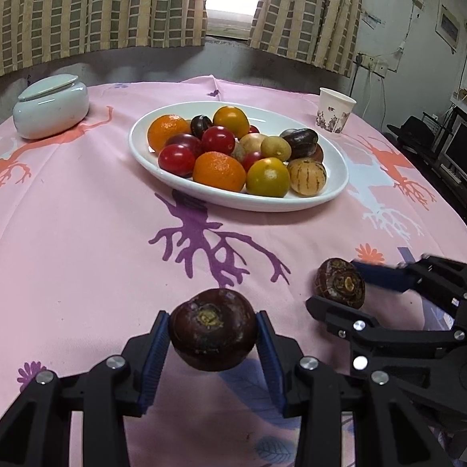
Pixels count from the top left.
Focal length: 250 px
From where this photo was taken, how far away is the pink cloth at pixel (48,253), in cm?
16.3 cm
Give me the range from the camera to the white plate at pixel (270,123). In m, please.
0.328 m
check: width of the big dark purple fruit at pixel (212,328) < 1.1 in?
no
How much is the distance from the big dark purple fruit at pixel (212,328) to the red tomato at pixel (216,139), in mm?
164 mm
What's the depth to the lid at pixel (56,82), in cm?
25.5 cm
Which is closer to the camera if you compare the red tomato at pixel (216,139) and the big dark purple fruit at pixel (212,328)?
the big dark purple fruit
